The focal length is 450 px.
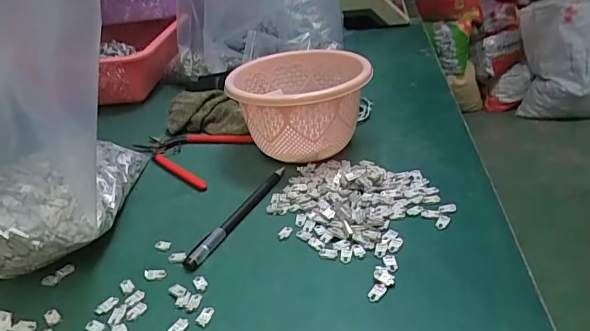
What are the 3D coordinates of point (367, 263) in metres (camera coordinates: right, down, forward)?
(0.054, 0.073, 0.333)

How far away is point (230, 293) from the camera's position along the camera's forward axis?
0.319m

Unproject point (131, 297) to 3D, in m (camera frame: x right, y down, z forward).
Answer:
(-0.119, 0.096, 0.324)

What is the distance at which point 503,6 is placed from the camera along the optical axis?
95.02 inches

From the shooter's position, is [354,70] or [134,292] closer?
[134,292]

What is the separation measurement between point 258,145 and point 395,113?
0.185 metres

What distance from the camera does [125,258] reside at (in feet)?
1.195

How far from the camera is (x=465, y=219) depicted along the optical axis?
14.39 inches

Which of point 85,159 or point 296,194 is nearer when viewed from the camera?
point 85,159

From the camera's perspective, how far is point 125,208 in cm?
43.6

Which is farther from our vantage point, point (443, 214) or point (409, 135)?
point (409, 135)

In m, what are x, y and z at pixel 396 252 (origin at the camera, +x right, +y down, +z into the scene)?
(0.077, 0.066, 0.338)

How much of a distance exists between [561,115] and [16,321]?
252.1 centimetres

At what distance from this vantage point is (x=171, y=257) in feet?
1.181

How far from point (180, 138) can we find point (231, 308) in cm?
29.7

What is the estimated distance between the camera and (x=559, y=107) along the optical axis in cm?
224.5

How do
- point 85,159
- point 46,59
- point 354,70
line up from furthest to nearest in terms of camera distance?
point 354,70 → point 85,159 → point 46,59

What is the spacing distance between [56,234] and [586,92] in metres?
2.347

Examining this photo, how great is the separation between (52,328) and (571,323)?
121.9 cm

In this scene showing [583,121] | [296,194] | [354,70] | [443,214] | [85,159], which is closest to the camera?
[85,159]

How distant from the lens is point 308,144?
1.458 ft

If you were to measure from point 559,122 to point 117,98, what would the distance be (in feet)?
7.384

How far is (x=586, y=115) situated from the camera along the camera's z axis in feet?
7.123
